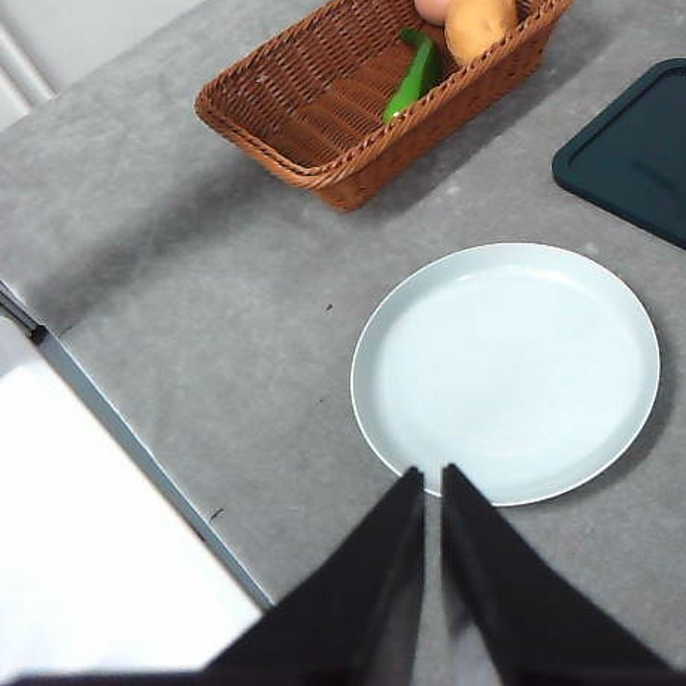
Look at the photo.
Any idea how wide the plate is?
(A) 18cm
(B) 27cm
A
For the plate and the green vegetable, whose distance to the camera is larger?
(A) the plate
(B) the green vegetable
B
